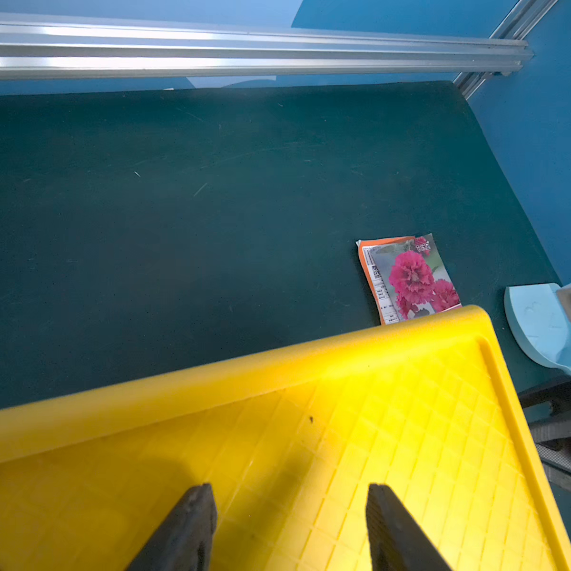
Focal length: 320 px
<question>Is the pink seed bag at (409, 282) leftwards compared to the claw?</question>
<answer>No</answer>
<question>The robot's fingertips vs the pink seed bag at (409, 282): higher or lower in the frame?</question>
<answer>Lower</answer>
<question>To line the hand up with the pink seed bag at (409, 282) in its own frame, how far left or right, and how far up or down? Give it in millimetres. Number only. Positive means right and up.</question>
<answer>(157, -81)</answer>
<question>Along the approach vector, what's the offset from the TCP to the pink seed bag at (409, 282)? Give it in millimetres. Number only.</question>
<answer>324</answer>
